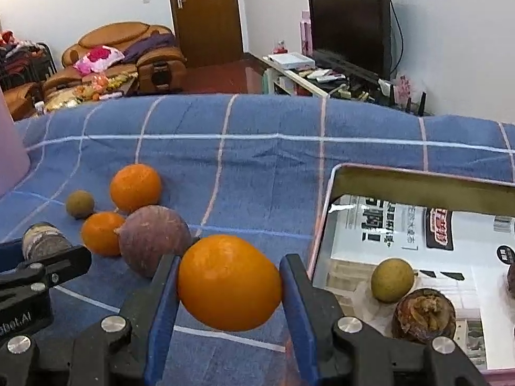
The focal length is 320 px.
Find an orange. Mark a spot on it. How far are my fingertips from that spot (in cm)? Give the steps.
Where the fingertips would meet: at (230, 268), depth ≈ 12.9 cm
Orange: at (228, 285), depth ≈ 10.3 cm
Ahead = object depth - fingertip depth = 10.3 - 12.9 = -2.6 cm
Right of the fingertips ≈ -0.1 cm
Down from the fingertips ≈ -0.1 cm
Straight-line distance = sqrt(ahead^2 + right^2 + down^2) = sqrt((-2.6)^2 + (-0.1)^2 + (-0.1)^2) = 2.6 cm
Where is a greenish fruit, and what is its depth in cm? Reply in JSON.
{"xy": [392, 280], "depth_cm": 16.1}
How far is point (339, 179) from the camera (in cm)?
22.2
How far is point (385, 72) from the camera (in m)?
1.308
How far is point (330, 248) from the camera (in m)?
0.211
